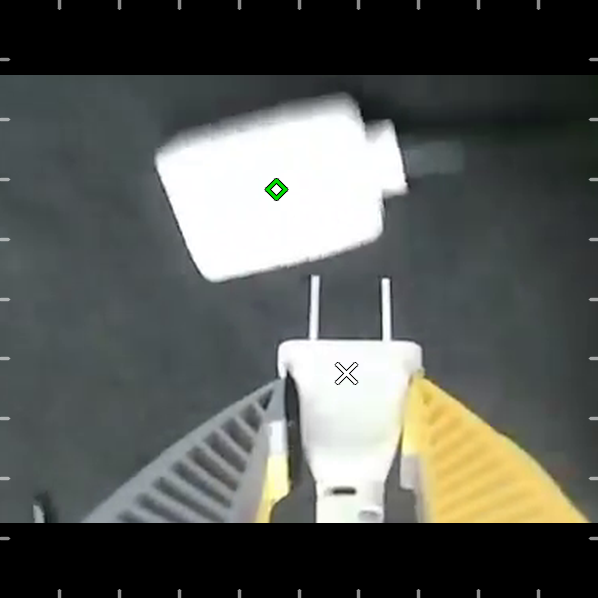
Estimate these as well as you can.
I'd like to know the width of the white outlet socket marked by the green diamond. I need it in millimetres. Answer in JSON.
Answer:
{"answer_mm": 41}
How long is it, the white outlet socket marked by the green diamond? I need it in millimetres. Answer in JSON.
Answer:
{"answer_mm": 60}
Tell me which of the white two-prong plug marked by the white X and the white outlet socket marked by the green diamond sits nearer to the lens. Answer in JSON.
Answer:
{"answer": "white two-prong plug"}
